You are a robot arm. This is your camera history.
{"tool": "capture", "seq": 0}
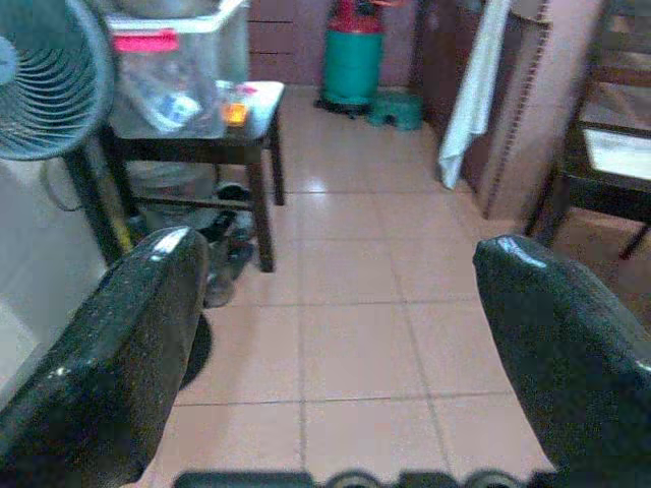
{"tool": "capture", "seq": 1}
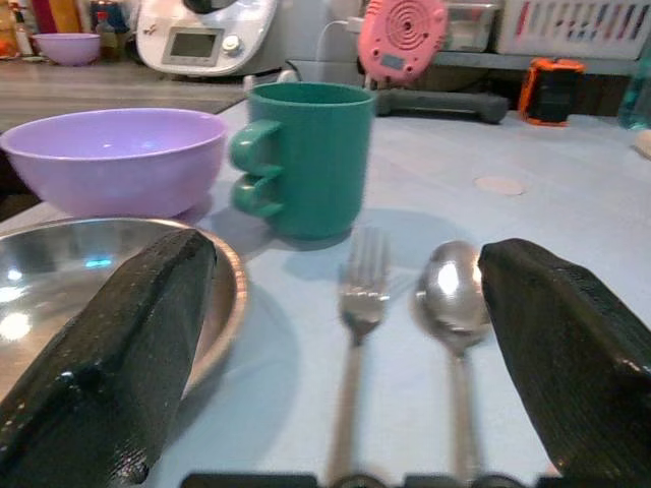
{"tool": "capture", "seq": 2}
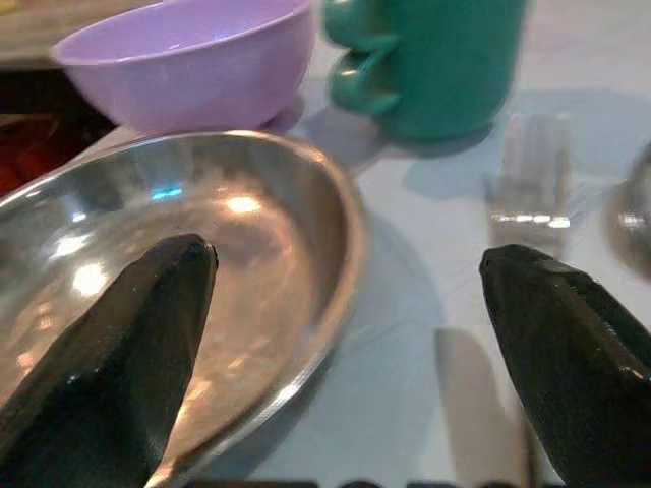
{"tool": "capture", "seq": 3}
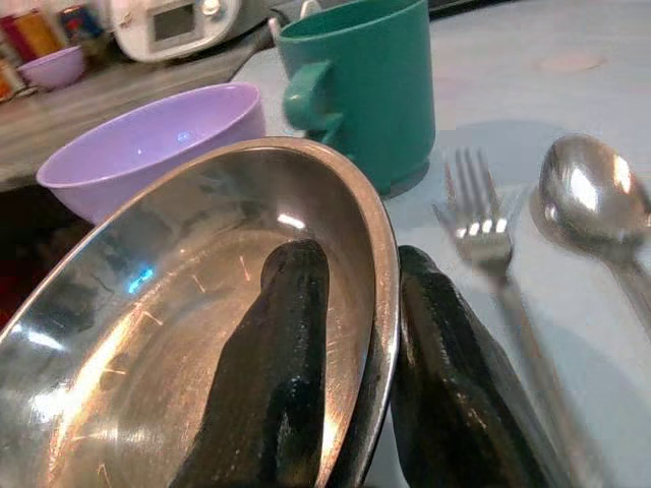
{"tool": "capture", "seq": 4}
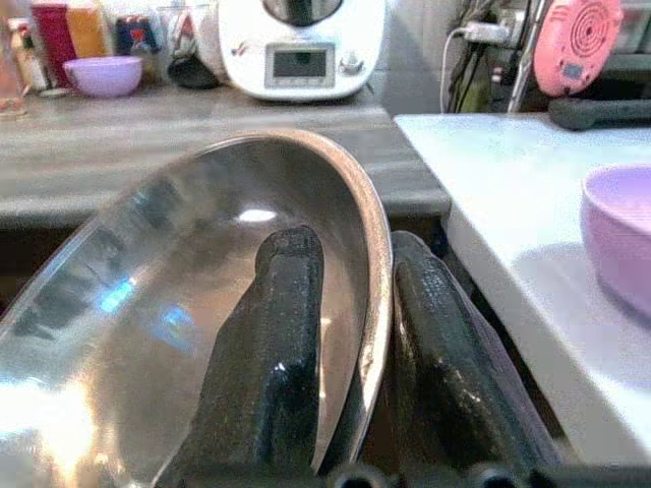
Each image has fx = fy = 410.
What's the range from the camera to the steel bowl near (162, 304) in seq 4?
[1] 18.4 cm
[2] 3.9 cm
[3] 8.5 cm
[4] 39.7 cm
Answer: [1]
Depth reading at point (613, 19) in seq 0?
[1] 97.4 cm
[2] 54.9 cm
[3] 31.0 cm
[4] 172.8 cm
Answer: [1]
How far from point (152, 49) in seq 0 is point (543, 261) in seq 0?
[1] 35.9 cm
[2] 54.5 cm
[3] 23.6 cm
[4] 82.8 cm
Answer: [4]
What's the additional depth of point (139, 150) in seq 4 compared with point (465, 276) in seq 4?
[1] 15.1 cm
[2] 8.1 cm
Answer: [1]
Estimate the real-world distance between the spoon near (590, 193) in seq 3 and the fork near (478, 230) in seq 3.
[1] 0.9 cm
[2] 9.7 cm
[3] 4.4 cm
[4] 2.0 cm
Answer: [3]
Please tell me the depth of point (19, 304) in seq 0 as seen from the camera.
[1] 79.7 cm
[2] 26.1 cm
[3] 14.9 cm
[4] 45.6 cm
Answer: [1]
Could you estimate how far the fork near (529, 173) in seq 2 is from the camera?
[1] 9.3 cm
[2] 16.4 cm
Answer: [2]
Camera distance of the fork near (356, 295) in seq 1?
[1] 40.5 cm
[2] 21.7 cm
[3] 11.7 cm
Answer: [2]
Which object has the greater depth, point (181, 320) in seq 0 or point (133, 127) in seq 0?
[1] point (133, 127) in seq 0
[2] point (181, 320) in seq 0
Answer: [1]
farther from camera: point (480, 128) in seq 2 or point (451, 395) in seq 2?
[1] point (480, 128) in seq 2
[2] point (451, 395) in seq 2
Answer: [1]
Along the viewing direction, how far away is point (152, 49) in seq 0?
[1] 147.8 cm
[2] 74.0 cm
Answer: [2]
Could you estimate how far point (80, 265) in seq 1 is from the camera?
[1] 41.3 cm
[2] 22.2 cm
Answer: [2]
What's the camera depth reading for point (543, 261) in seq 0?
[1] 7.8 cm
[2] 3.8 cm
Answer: [1]
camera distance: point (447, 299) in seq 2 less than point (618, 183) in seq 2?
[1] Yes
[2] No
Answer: [1]
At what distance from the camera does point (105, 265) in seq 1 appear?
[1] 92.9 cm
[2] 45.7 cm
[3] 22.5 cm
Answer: [3]
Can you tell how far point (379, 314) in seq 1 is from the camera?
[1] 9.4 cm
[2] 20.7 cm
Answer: [2]
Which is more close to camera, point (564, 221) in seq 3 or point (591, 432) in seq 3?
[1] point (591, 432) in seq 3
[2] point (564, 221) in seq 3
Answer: [1]
